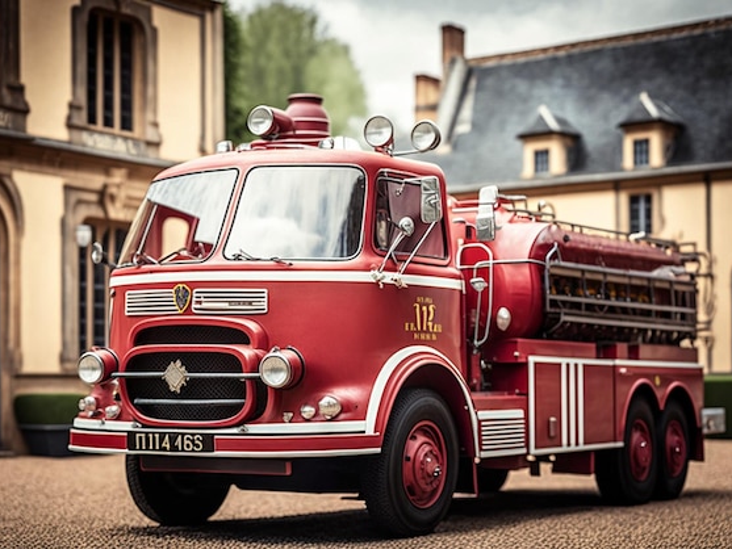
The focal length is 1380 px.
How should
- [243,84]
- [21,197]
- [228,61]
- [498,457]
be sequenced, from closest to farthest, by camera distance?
[498,457] < [21,197] < [228,61] < [243,84]

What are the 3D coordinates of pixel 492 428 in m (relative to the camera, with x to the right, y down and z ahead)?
(0.99, 1.21, 10.79)

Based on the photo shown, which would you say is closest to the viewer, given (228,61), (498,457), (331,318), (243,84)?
(331,318)

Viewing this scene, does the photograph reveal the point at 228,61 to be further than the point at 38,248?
Yes

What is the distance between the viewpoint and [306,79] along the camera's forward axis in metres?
55.5

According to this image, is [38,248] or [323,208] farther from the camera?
[38,248]

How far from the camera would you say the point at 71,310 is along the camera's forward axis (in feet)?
70.3

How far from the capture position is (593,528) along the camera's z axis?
35.0 feet

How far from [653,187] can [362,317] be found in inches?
1124

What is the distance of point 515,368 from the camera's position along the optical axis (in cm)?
1159

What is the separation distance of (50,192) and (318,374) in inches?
504

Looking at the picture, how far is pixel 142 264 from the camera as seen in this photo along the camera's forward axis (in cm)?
1014

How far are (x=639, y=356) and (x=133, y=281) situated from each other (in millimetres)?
5621

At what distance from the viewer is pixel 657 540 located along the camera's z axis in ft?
32.4

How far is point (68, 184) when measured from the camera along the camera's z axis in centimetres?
2152

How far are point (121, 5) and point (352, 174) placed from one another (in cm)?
1372

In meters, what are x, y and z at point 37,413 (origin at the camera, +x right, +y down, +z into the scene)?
(-4.79, 2.02, 20.10)

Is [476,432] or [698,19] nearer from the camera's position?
[476,432]

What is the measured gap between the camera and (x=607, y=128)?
128 feet

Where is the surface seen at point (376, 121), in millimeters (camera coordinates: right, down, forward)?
(80, -1165, 10493)

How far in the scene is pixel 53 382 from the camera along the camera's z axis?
21.1 meters

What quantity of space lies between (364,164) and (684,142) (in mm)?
28914

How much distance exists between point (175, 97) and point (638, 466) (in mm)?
12874
